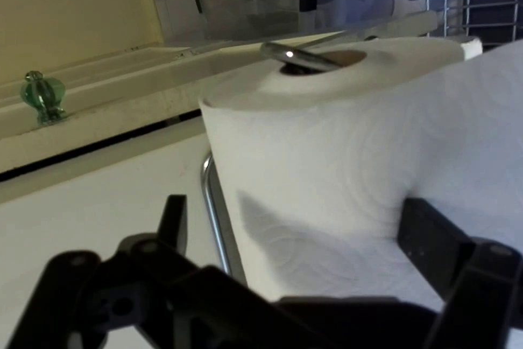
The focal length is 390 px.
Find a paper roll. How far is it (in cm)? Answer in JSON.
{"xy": [417, 123], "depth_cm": 14.4}
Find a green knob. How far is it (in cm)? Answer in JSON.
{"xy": [42, 92], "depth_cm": 27.4}
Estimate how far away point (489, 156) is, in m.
0.15
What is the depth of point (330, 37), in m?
0.37
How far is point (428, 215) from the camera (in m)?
0.14
